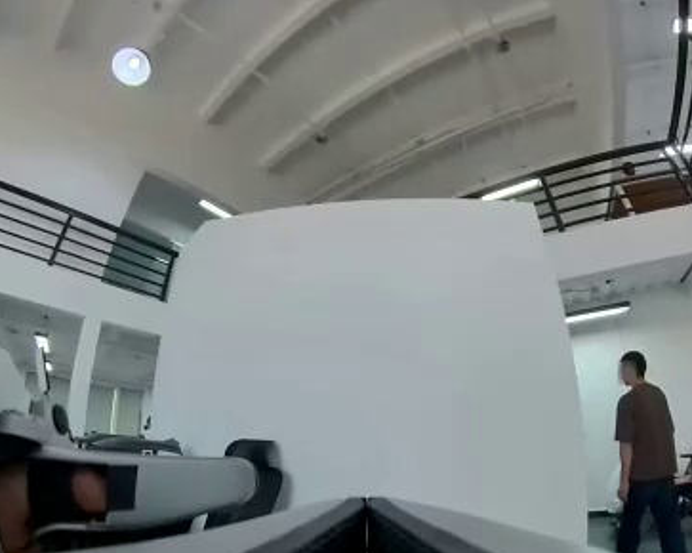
Q1. What is the depth value of the spot at pixel (395, 260)?
A1. ~1.34 m

Q2. What's the camera's distance to the spot at pixel (494, 273)?
A2. ~1.02 m

Q3. distance from camera to the spot at pixel (305, 325)?
A3. ~1.54 m

Q4. depth check: the spot at pixel (490, 136) beyond the spot at pixel (302, 243)?
A4. yes

